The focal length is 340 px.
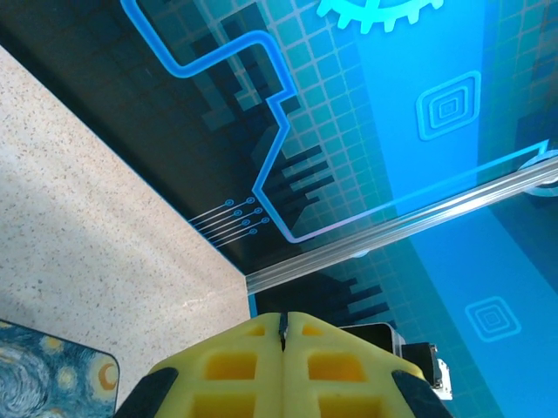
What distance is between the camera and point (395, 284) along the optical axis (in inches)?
30.07

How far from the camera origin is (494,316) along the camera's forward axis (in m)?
0.650

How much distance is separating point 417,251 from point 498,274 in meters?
0.166

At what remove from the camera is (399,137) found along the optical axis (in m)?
0.646

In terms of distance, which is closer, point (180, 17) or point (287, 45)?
point (180, 17)

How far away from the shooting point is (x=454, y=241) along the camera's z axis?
767mm

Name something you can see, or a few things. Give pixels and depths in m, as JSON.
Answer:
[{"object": "key", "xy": [281, 329], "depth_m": 0.079}, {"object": "box", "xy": [44, 379], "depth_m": 0.217}]

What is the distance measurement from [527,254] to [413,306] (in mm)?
252

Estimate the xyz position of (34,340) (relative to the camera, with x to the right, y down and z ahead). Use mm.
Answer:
(-161, 87, 221)

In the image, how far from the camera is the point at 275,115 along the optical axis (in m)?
0.565

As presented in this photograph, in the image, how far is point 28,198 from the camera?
0.348 m

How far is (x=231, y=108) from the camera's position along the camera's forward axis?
54.0cm

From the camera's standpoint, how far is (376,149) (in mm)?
660

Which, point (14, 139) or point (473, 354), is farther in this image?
point (473, 354)

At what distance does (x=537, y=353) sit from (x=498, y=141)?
0.410 metres

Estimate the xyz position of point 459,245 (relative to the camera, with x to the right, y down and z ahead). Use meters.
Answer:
(0.407, 0.082, 0.758)

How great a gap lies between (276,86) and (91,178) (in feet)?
0.983

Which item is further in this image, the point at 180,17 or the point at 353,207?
the point at 353,207
